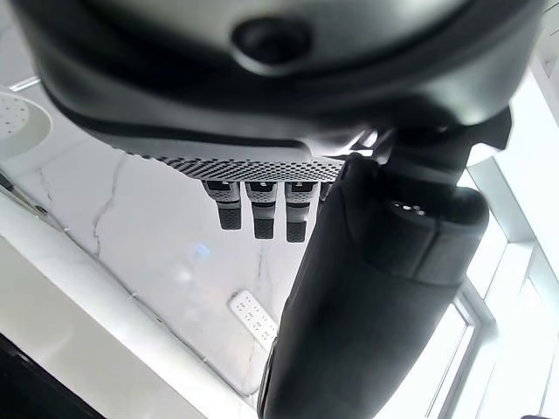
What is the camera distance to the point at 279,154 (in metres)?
0.064

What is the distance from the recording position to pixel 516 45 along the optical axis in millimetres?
40

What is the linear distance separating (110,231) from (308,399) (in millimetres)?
696

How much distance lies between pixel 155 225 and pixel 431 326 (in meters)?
0.715

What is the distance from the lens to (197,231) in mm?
715

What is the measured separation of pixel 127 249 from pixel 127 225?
0.057 meters

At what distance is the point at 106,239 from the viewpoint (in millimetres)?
620

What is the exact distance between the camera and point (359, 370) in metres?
0.074

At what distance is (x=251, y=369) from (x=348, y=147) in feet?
2.608

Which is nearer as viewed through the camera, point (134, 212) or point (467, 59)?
point (467, 59)

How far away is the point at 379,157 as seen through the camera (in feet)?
0.201

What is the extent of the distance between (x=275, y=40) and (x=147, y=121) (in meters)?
0.029

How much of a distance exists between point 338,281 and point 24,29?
7.5 cm

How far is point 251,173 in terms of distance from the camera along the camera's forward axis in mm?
96

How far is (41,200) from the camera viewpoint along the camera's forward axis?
1.892 feet

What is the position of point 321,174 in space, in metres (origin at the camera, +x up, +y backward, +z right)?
(0.018, -0.101, 0.011)

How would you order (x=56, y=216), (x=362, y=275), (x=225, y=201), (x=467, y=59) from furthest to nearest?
(x=56, y=216), (x=225, y=201), (x=362, y=275), (x=467, y=59)

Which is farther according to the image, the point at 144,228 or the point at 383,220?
the point at 144,228

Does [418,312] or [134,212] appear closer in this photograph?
[418,312]

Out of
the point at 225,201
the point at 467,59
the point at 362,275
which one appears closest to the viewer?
the point at 467,59

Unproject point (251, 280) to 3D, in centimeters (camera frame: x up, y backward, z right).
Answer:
(-17.2, -76.1, -11.9)

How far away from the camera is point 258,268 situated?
2.557 feet

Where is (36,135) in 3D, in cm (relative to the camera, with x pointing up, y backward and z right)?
(13.2, -40.3, -39.5)
